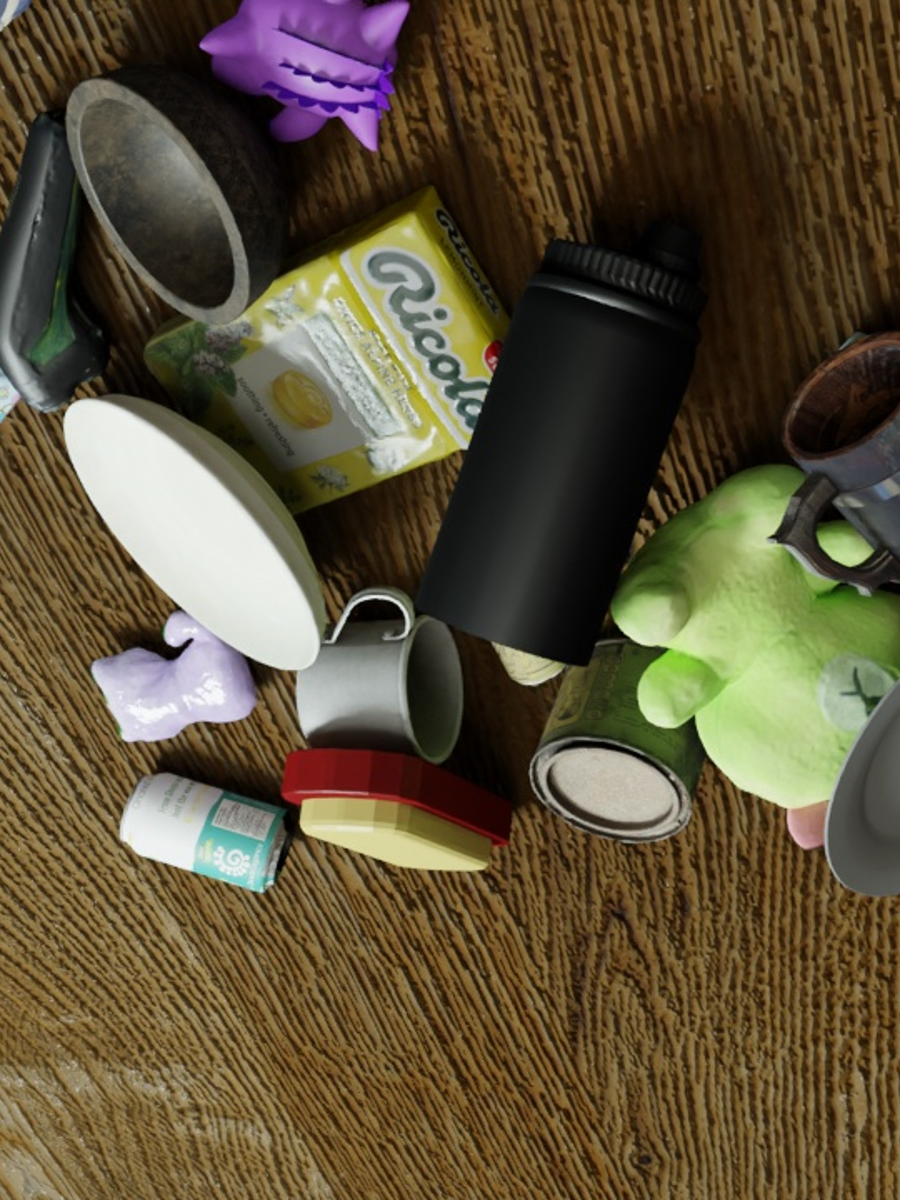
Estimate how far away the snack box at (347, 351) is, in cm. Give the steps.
Edges: (180, 411), (472, 256)
Actual size: about 16.6 cm
Apparent size = sqrt((472 - 180)^2 + (411 - 256)^2) = 331 px
Focal length: about 1530 px
Depth = focal length * actual size / apparent size = 1530 * 16.6 / 331 = 76.7 cm
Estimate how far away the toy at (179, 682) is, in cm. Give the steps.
Edges: (114, 719), (245, 657)
Actual size: about 8.7 cm
Apparent size = sqrt((245 - 114)^2 + (719 - 657)^2) = 145 px
Depth = focal length * actual size / apparent size = 1530 * 8.7 / 145 = 91.8 cm
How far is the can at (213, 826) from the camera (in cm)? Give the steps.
Edges: (125, 805), (283, 854)
Actual size: about 10.6 cm
Apparent size = sqrt((283 - 125)^2 + (854 - 805)^2) = 165 px
Depth = focal length * actual size / apparent size = 1530 * 10.6 / 165 = 98.3 cm
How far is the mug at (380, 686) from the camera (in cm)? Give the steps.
Edges: (378, 586), (378, 749)
Actual size: about 9.1 cm
Apparent size = 749 - 586 = 163 px
Depth = focal length * actual size / apparent size = 1530 * 9.1 / 163 = 85.4 cm
